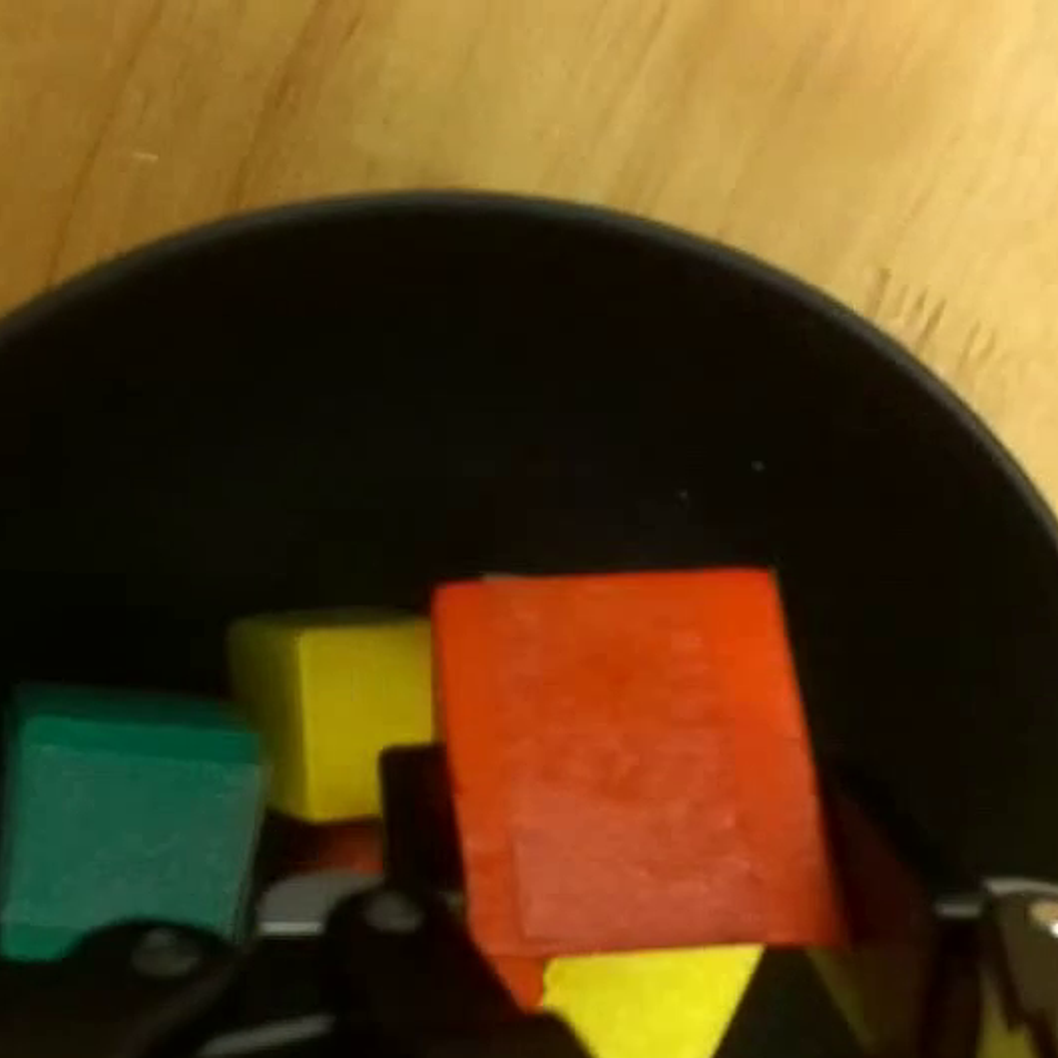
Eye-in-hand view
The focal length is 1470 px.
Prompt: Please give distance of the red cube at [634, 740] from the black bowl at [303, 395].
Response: They're about 7.2 cm apart.

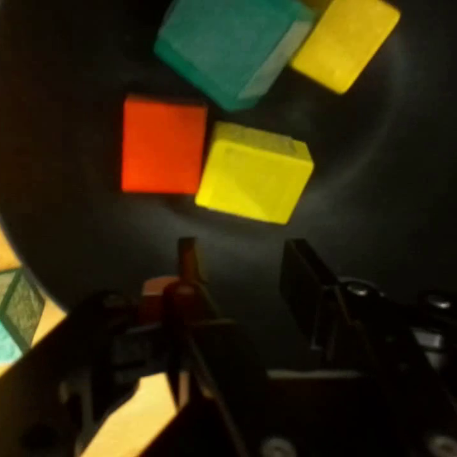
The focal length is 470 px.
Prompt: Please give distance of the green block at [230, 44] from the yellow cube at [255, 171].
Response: They're about 4.4 cm apart.

